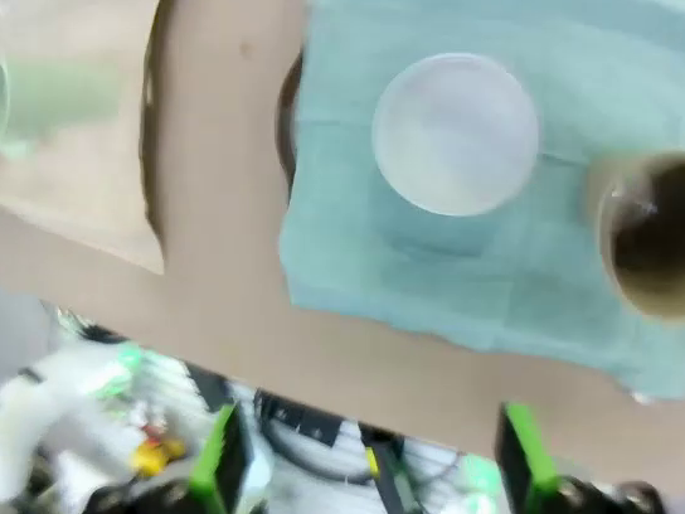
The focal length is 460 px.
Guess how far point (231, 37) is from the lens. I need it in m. Maybe 0.391 meters.
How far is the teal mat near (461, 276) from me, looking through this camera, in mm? It's roughly 370 millimeters from the lens.
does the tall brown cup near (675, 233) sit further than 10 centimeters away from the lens Yes
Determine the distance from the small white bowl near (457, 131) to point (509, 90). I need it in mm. Best guess: 52 millimeters.
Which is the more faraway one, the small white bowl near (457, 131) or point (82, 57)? Point (82, 57) is deeper.
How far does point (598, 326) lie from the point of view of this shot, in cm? 32.8 centimeters.
